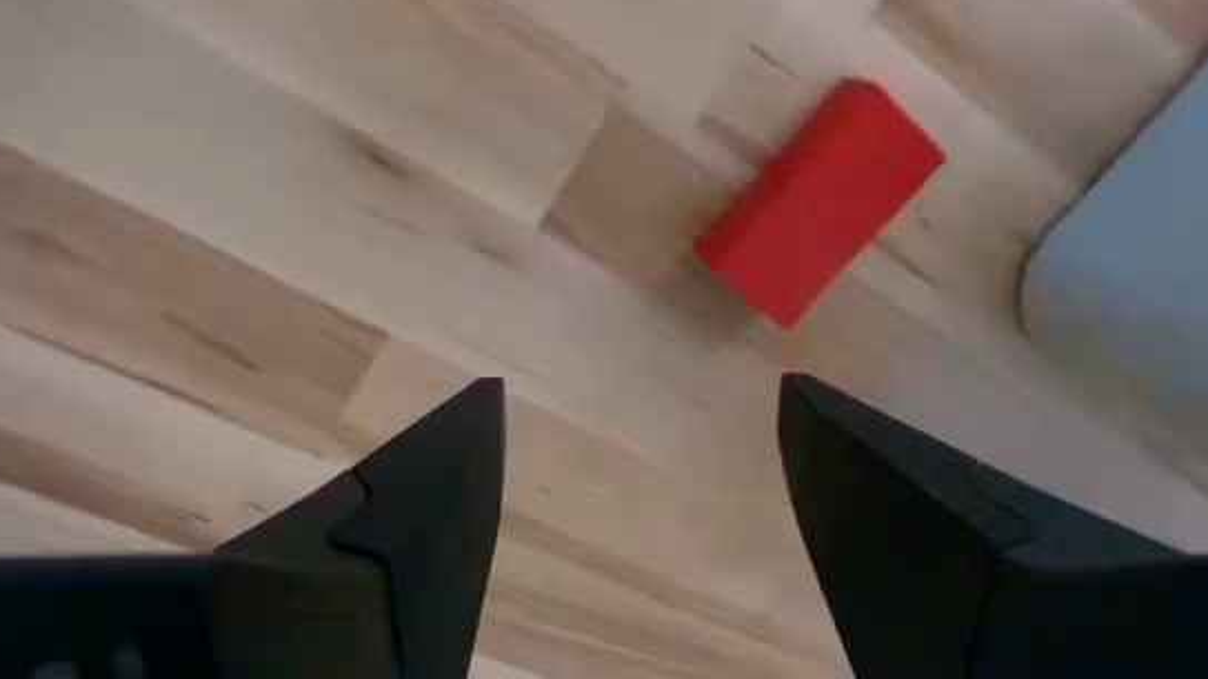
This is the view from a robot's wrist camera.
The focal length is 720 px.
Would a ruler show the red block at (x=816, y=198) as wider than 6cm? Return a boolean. False
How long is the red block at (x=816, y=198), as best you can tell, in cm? That's around 6.1cm.
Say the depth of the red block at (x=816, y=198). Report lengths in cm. 18.1cm, roughly.
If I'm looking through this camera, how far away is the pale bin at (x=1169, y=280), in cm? That's 16.8cm.
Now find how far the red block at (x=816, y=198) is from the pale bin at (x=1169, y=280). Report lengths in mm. I'd say 83mm.
